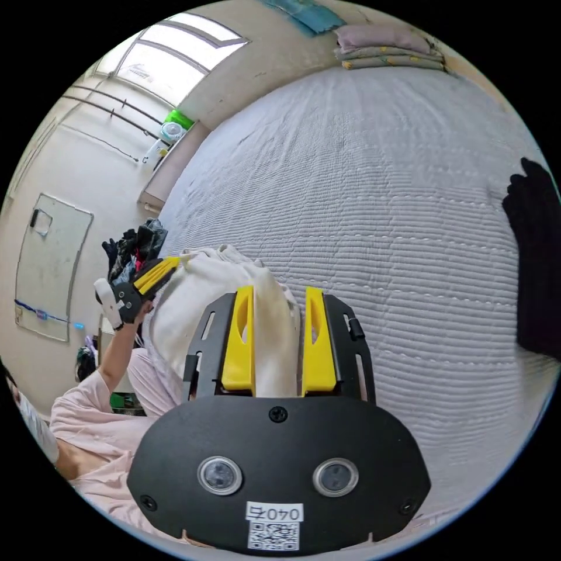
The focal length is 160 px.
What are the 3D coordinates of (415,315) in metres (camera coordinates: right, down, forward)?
(0.133, 0.028, 0.130)

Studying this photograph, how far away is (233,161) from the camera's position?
0.487 meters

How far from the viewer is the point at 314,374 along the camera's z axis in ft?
0.206

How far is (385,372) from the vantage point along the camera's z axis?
13.2 cm

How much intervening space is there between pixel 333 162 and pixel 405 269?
22.6 cm

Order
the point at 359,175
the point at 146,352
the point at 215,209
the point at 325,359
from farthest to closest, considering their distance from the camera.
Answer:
1. the point at 146,352
2. the point at 215,209
3. the point at 359,175
4. the point at 325,359

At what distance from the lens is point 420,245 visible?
0.140m

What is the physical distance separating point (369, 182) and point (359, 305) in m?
0.179

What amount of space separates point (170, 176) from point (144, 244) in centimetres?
95.6

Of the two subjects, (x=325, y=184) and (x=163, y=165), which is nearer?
(x=325, y=184)

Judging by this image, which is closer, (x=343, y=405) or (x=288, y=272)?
(x=343, y=405)

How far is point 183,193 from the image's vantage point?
0.772m

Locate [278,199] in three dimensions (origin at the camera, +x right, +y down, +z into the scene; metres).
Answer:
(-0.006, -0.166, 0.287)

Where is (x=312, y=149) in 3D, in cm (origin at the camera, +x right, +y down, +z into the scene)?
(6.5, -29.2, 27.5)

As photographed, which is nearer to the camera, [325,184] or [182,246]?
[325,184]

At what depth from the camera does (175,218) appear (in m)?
0.678

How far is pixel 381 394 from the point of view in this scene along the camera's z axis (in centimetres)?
12.7

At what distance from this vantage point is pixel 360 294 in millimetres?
168

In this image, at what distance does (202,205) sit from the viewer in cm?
50.3

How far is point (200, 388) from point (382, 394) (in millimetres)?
167

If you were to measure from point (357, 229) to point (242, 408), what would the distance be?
0.693ft

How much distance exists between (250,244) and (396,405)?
1.033 feet

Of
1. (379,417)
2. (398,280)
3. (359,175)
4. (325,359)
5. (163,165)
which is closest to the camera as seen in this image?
(379,417)
